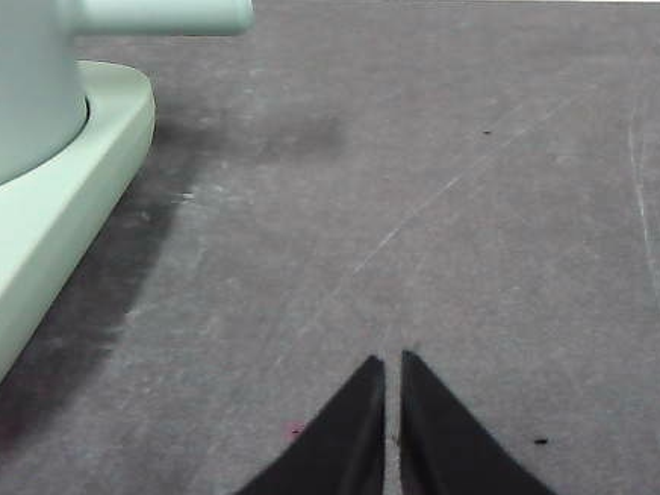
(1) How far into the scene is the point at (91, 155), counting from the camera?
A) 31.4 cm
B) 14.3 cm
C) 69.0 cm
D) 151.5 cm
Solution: A)
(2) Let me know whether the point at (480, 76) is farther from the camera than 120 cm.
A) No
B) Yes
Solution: A)
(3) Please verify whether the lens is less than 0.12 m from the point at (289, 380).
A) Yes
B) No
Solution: B)
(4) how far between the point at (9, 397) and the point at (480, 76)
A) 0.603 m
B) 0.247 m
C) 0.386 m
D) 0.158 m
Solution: C)
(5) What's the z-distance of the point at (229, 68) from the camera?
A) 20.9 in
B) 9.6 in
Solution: A)
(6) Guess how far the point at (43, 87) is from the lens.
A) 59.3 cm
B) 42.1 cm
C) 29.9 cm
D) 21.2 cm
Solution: C)
